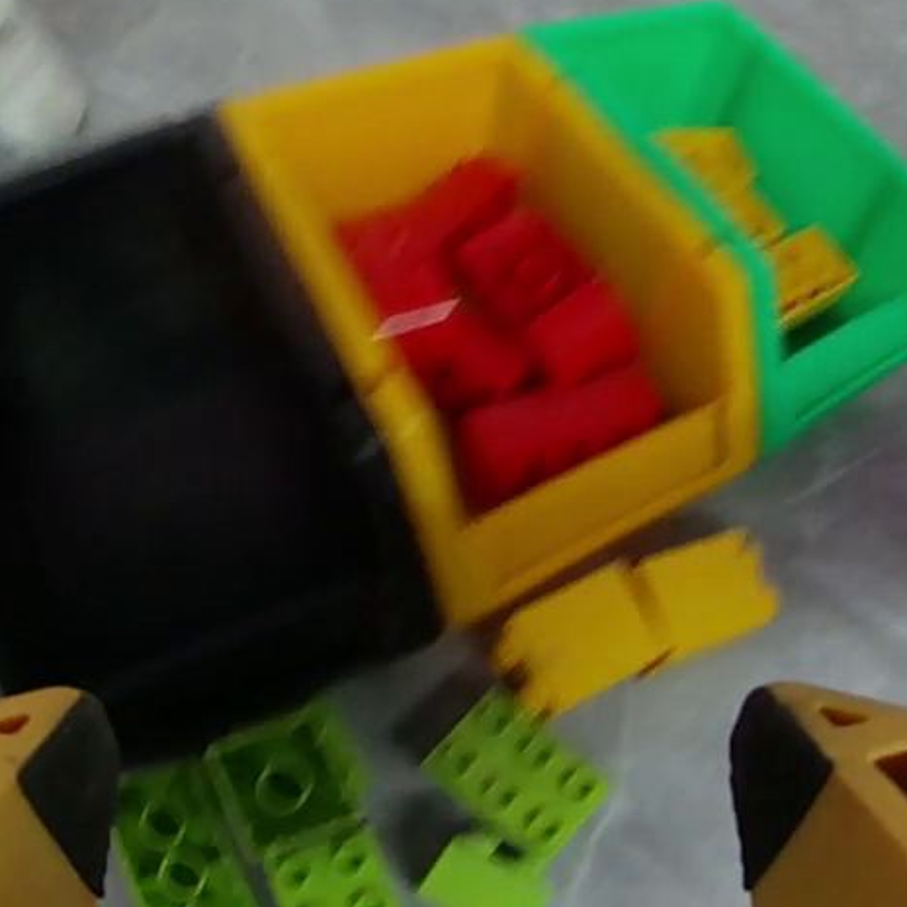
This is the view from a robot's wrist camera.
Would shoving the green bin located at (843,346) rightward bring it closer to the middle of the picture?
no
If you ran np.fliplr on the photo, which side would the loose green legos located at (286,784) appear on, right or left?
right
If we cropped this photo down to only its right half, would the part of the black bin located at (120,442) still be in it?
no
